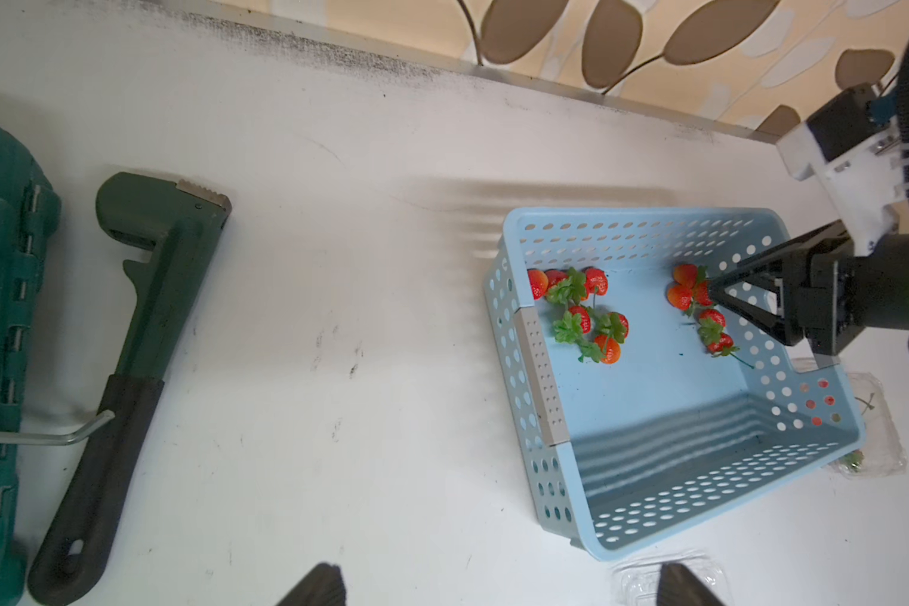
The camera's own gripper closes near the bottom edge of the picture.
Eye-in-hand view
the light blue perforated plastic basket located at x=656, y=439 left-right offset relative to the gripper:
14 centimeters to the right
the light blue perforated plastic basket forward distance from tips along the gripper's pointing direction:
22 centimeters
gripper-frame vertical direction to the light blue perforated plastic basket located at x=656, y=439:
down
